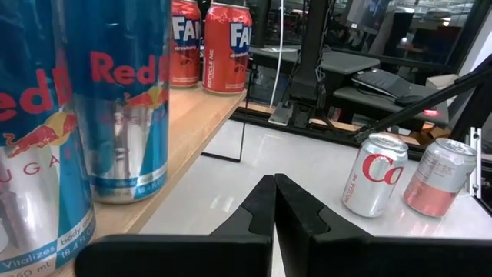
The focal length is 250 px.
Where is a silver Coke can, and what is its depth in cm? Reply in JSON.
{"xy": [381, 158], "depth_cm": 34.5}
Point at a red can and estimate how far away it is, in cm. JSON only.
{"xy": [227, 20], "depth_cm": 32.2}
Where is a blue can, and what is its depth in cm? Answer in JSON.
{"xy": [115, 35], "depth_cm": 11.1}
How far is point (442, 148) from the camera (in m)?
0.380
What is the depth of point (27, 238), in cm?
9.3
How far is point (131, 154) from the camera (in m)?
0.139
